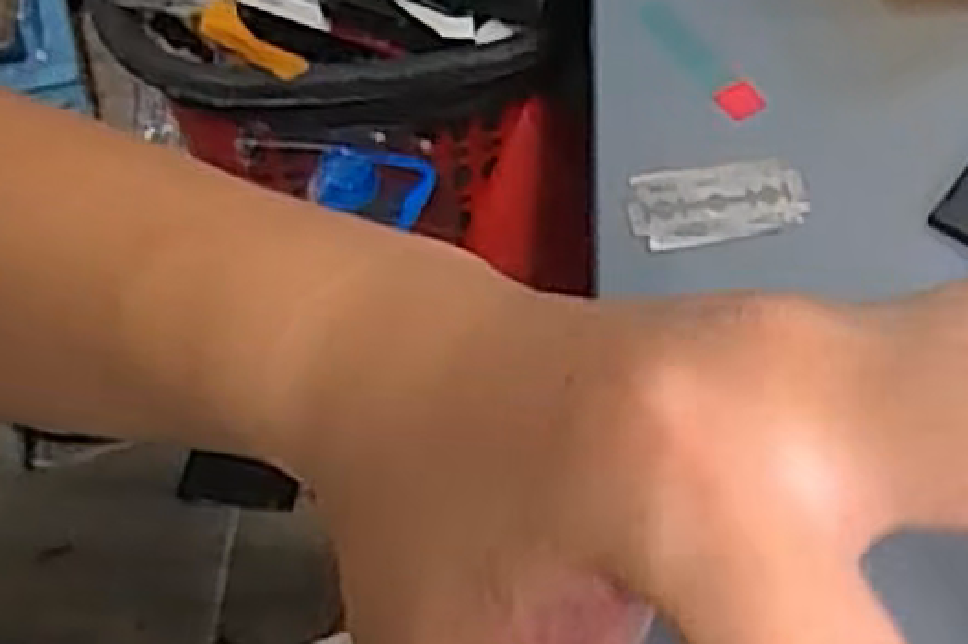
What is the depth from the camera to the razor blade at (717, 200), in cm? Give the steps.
Edges: (625, 218), (806, 190)
True span across the line of sight ~ 4.3 cm
Apparent span = sqrt((806 - 625)**2 + (218 - 190)**2) = 183 px
Focal length ~ 1310 px
Distance = focal length * true span / apparent span = 1310 * 4.3 / 183 = 30.8 cm
